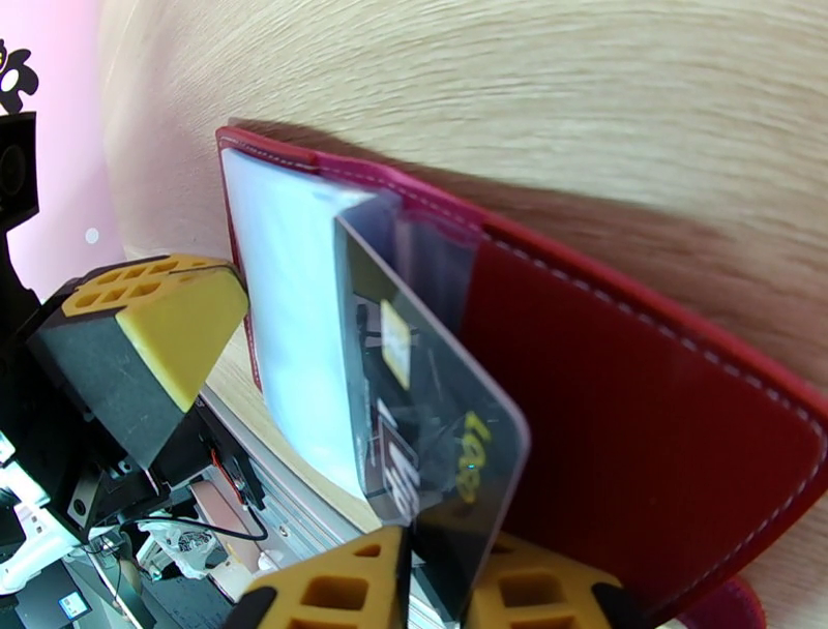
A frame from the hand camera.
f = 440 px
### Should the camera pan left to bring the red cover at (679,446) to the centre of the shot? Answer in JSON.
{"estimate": "no"}

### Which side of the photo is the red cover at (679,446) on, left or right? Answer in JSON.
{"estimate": "right"}

